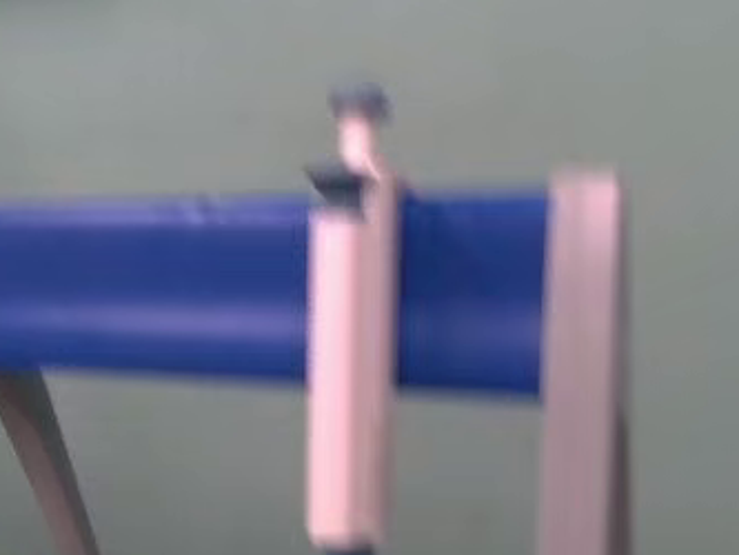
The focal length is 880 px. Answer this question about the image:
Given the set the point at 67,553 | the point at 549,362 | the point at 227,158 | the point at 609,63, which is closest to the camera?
the point at 549,362

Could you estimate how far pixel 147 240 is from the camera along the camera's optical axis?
0.337m

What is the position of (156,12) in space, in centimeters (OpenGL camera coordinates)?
(-18.2, 22.6, -76.6)

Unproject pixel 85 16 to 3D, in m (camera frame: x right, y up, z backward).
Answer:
(-0.254, 0.232, -0.797)

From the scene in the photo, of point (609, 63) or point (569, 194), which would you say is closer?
point (569, 194)

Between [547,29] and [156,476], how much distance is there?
553mm

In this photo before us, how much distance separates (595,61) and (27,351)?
43.8 cm

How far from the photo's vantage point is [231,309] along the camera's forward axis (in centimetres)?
32.0

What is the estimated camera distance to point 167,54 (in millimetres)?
768

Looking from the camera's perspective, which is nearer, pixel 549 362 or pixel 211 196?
pixel 549 362

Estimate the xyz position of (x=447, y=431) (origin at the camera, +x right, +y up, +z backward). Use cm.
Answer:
(6.4, -12.7, -71.3)

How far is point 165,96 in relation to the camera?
776 millimetres

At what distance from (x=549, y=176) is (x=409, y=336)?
0.385 meters

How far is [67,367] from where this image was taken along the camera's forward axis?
0.349 meters

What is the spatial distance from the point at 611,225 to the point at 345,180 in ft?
0.272

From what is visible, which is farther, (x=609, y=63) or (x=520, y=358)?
(x=609, y=63)

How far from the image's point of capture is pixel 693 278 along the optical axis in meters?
0.612

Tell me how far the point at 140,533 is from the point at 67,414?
0.476 feet

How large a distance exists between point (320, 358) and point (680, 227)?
417 mm

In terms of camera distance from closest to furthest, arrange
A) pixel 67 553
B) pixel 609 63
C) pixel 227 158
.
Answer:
1. pixel 67 553
2. pixel 609 63
3. pixel 227 158

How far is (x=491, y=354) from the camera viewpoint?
283 millimetres

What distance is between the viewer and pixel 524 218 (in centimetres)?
28.5

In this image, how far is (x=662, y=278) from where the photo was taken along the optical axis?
621 millimetres
